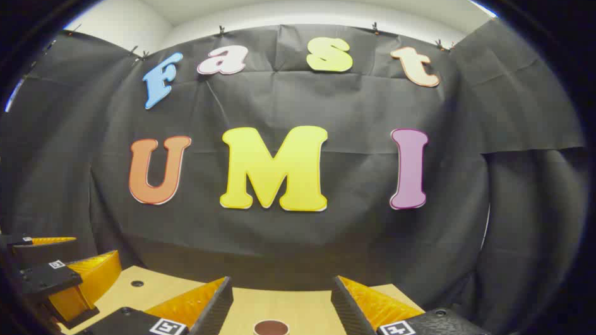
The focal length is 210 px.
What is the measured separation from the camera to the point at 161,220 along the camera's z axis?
627 mm

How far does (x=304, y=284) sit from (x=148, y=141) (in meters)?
0.875

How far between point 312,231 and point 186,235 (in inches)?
17.24

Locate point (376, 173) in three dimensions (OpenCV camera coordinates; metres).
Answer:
(0.248, 0.011, 0.628)

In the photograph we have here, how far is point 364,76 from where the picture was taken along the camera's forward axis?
718 millimetres

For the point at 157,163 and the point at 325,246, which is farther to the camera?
the point at 157,163

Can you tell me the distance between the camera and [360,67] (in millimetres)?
731

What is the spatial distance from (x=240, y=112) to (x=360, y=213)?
0.555m

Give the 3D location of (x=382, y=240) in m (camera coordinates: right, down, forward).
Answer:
(0.281, 0.250, 0.595)

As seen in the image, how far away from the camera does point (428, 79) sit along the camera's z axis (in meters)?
0.704

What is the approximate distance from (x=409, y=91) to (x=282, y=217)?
722mm

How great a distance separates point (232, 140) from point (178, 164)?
22.9 centimetres

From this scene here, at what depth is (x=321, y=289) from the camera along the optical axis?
587 millimetres

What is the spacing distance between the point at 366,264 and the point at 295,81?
770 millimetres

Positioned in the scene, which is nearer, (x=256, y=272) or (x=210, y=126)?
(x=256, y=272)

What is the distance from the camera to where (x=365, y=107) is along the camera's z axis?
0.687m

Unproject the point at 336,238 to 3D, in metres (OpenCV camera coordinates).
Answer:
(0.123, 0.239, 0.596)

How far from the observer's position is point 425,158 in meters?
0.633

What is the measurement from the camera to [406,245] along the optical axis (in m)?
0.589

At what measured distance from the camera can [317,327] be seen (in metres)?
0.375

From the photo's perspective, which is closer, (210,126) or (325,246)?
(325,246)
